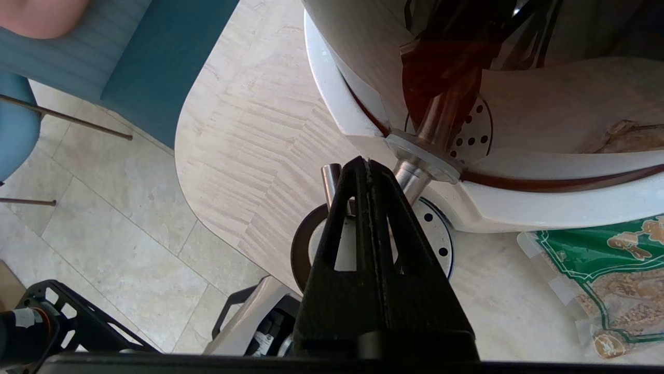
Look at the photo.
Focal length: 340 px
Query: Which is further into the scene, point [273, 15] or point [168, 284]?
Result: Point [168, 284].
Query: Distance of point [21, 135] from the lens? A rough figure will do.
Result: 104 centimetres.
Query: Point [234, 182] — depth? A rough figure will do.
Result: 44 centimetres.
